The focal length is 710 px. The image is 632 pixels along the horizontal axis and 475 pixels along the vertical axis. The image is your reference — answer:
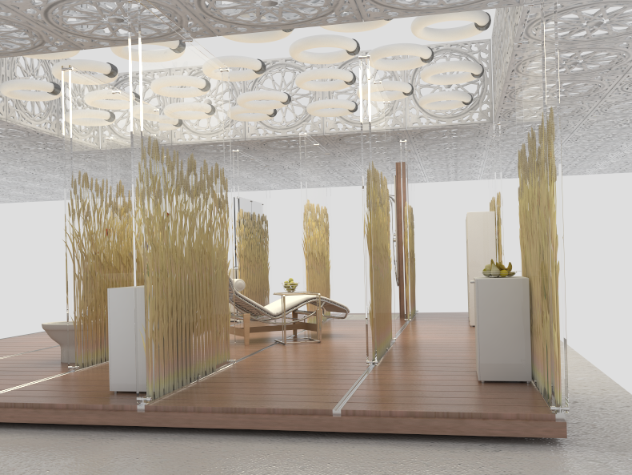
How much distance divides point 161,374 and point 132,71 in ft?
6.46

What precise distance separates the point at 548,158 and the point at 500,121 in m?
6.13

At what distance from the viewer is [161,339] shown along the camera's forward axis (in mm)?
4650

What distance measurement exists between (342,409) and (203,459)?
0.88 m

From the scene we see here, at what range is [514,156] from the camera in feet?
44.6

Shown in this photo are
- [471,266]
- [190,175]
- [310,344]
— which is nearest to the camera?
[190,175]

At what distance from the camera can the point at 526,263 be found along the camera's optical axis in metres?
5.17

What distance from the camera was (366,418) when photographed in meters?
4.09

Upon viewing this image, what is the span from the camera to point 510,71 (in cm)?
743

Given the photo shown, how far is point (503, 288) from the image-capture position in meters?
4.96

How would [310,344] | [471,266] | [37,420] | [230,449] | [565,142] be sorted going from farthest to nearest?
[565,142] → [471,266] → [310,344] → [37,420] → [230,449]

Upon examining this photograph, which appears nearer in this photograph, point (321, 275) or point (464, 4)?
point (464, 4)

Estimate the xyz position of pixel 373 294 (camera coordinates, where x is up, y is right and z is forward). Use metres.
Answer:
(-0.48, 0.48, 5.98)

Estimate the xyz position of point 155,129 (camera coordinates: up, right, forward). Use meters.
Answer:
(0.71, -1.06, 4.69)

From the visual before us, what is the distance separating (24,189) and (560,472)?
15905 mm

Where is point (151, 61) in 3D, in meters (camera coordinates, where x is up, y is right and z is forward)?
(1.16, -1.08, 4.67)

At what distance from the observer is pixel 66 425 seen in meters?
4.62

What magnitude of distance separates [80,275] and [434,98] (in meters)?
5.50

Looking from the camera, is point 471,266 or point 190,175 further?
point 471,266

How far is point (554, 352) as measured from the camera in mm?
4114

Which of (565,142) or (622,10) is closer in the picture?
(622,10)

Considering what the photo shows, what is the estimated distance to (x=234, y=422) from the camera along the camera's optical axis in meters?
4.24

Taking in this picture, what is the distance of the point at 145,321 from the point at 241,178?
6.48 metres
